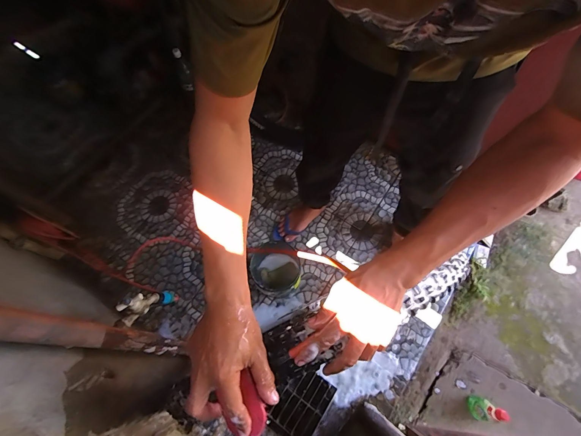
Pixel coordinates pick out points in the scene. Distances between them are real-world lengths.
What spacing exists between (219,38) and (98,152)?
1.433 meters

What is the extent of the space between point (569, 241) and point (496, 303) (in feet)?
1.380

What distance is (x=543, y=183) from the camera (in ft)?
1.016

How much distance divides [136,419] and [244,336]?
322 millimetres

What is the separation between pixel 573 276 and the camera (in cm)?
111.0

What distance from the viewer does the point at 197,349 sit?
0.368m

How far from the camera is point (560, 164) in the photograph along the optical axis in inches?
11.79

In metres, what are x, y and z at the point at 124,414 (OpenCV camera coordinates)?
(-0.280, 0.331, 0.498)

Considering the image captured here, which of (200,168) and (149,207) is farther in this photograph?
(149,207)

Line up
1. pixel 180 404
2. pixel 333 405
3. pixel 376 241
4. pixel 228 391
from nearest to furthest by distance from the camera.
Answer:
pixel 228 391
pixel 180 404
pixel 333 405
pixel 376 241

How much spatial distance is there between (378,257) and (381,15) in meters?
0.264

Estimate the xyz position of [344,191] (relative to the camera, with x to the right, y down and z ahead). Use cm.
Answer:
(23.3, -11.2, 127.8)

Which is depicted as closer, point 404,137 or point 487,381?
point 404,137

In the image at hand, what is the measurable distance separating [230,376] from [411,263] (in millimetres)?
256

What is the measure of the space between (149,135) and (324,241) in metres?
0.956

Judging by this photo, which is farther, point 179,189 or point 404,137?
point 179,189

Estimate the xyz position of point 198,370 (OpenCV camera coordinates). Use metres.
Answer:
(-0.110, 0.182, 0.352)

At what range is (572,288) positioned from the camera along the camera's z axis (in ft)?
3.582

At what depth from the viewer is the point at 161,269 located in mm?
1189

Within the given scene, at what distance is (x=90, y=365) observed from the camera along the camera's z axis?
1.802 feet

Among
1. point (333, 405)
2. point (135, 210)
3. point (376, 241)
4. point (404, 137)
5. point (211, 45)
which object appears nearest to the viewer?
point (211, 45)

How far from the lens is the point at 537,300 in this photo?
1.078m

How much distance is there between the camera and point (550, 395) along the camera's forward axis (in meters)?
0.949
